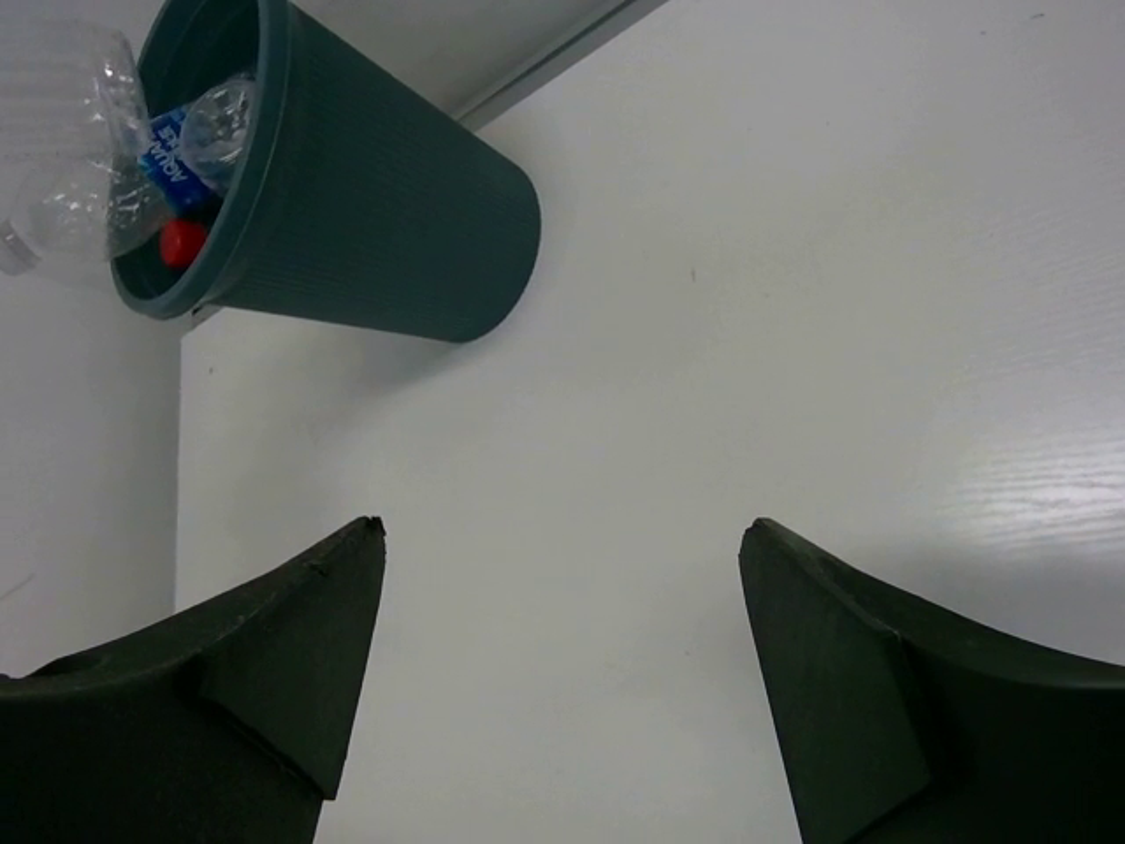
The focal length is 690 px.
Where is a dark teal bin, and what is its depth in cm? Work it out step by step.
Pixel: (370, 215)
Opposite edges: (321, 319), (343, 42)
Span in the image = √((343 − 321)² + (319 − 42)²) = 278 px
True span ≈ 17.4 cm
Depth = focal length × true span ÷ span in the image = 690 × 17.4 ÷ 278 = 43.2 cm
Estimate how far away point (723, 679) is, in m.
0.415
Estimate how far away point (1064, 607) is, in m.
0.314
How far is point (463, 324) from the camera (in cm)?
55.6
